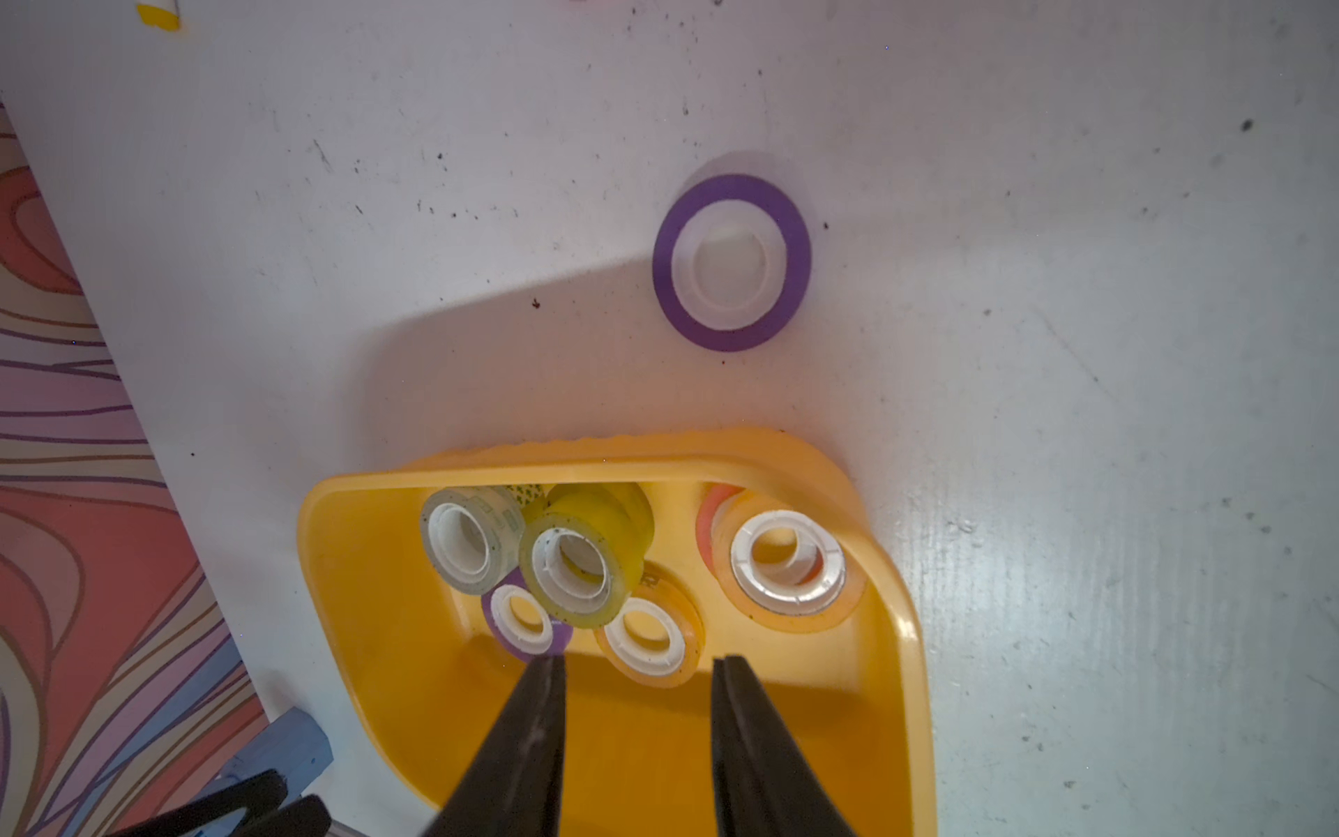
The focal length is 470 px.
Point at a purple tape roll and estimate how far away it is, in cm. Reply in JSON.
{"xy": [727, 187], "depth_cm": 15.5}
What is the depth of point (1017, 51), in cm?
12.3
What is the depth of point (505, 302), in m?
0.205
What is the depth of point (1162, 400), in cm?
13.0
